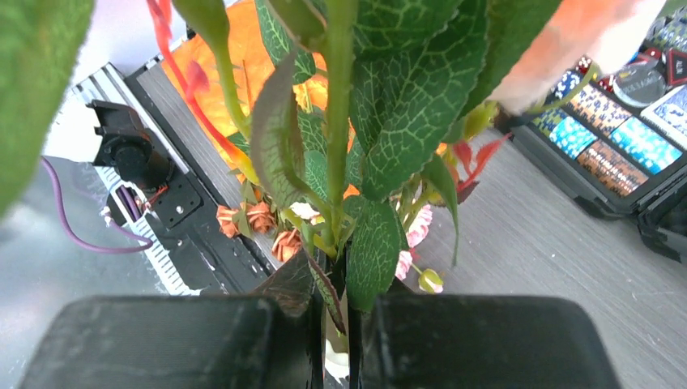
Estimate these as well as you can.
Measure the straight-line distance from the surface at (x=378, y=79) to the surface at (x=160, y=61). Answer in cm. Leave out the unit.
77.4
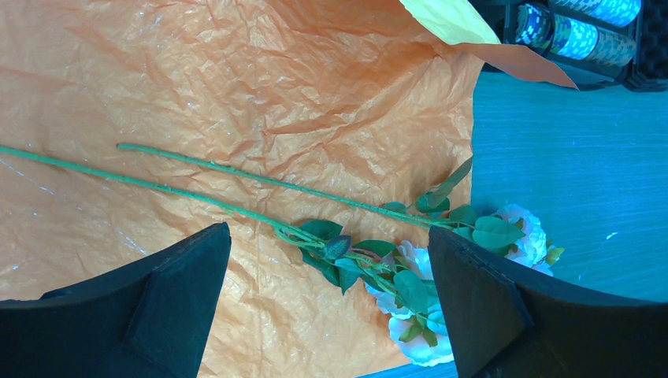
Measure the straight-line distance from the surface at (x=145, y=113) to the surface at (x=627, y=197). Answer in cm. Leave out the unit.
66.3
